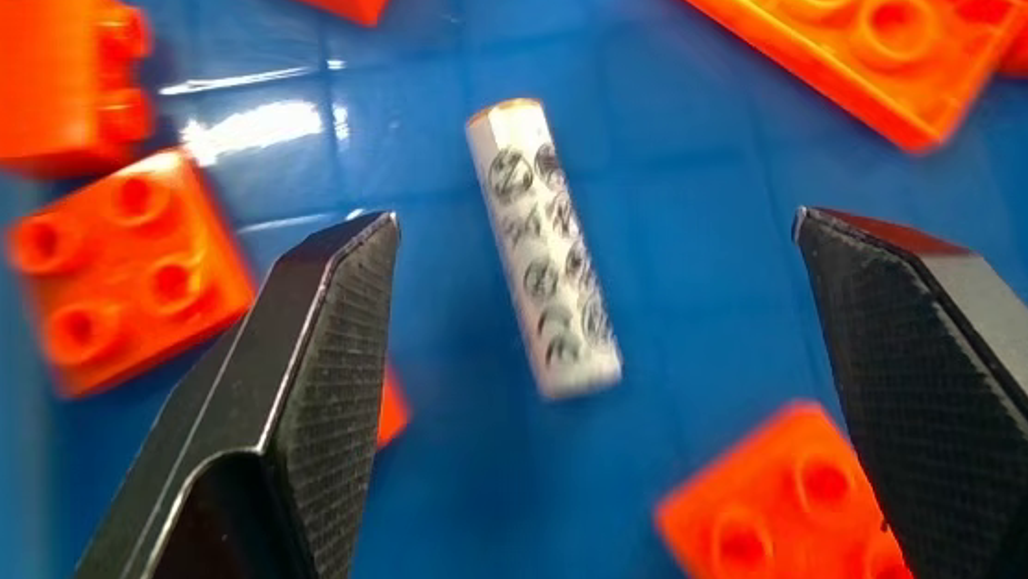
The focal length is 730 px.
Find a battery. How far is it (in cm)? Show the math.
Pixel: (544, 246)
Endpoints: (503, 103), (585, 393)
Span in pixels = sqrt((585 - 503)^2 + (393 - 103)^2) = 301 px
Actual span ≈ 4.9 cm
Depth = focal length * actual span / span in pixels = 730 * 4.9 / 301 = 11.9 cm
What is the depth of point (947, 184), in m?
0.133
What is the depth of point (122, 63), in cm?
12.6
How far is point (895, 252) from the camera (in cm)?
7.7
